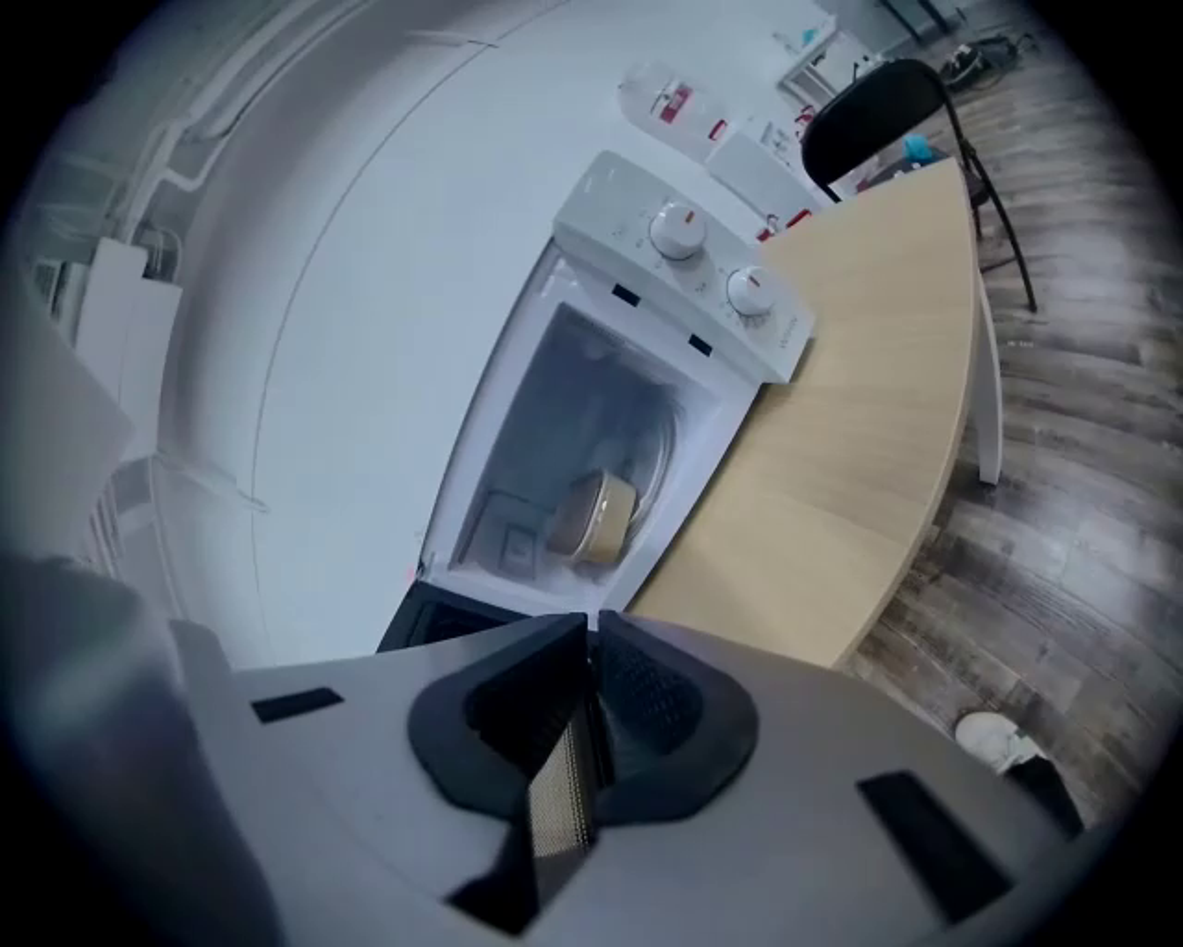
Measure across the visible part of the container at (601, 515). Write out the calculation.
Actual size ≈ 10.7 cm
Edges: (577, 565), (608, 472)
Apparent size = sqrt((608 - 577)^2 + (565 - 472)^2) = 98 px
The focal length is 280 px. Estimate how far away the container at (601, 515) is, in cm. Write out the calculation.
Depth = focal length * actual size / apparent size = 280 * 10.7 / 98 = 30.6 cm
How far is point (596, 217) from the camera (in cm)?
15.3
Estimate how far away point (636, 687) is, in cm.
7.9
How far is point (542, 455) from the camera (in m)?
0.501
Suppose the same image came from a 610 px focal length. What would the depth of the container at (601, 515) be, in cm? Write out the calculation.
Depth = focal length * actual size / apparent size = 610 * 10.7 / 98 = 66.6 cm
